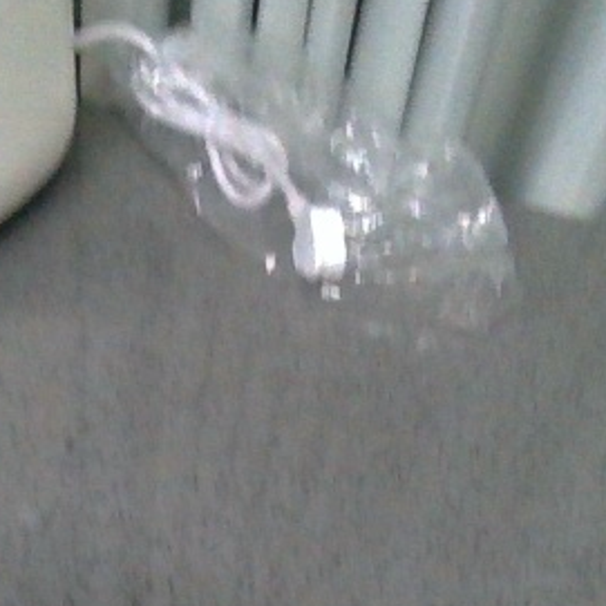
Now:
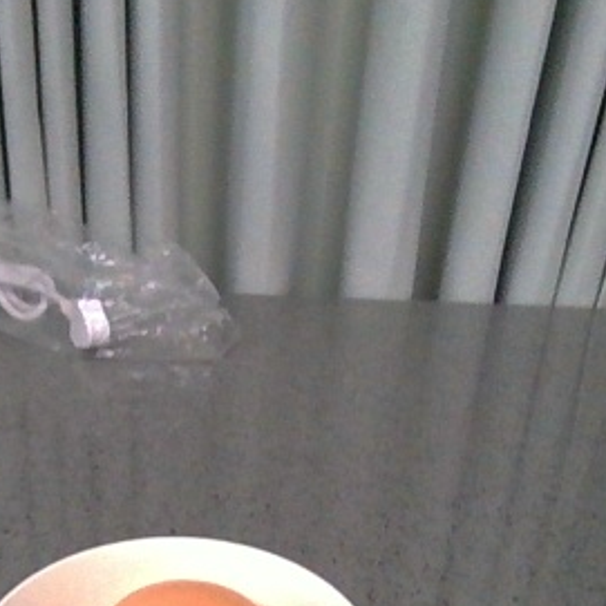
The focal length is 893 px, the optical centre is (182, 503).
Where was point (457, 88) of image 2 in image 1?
out of view
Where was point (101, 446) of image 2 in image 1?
[293, 462]
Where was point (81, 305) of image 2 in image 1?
[315, 214]
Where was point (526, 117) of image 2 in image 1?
out of view
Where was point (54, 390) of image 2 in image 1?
[252, 342]
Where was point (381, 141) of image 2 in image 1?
out of view
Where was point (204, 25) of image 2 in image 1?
out of view
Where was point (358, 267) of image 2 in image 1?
out of view
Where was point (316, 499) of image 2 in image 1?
out of view
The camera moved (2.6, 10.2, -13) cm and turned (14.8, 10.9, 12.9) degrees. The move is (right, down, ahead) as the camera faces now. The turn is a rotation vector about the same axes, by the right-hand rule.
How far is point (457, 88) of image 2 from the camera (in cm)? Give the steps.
Same point in image 1: out of view, so can't triangulate
Estimated depth ≈ 63.7 cm
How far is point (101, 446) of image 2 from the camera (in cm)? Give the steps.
Same point in image 1: (293, 462)
Lens distortion: small
Without the rotation = (293, 462) rotated by (-14.8, -10.9, -12.9) degrees = (138, 689)
Disparity in y = 689 - 446 = 243 px
Pixels from centre = 689 - 503 = 186 px
Depth = (focal length · move down - pixels from centre · move ahead) / disparity = (893 · 10.2 - 186 · (-13)) / 243 = (9108.6 - (-2418)) / 243 = 11526.6 / 243 = 47.4 cm
